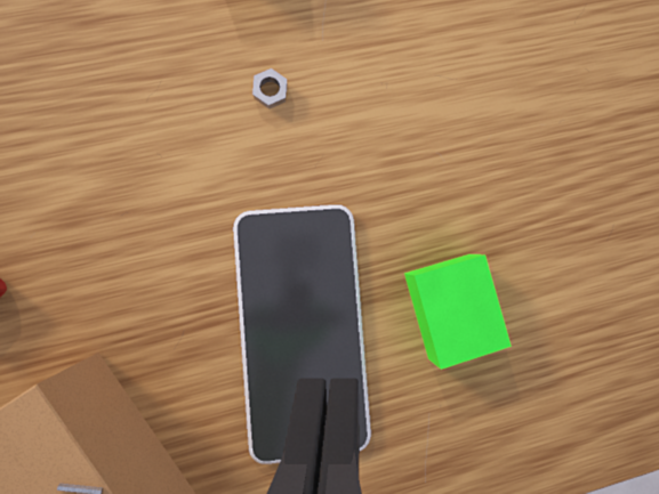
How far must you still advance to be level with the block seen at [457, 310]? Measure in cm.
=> 16.5
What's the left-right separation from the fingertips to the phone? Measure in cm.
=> left by 3.3
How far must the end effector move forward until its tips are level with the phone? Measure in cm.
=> 17.1
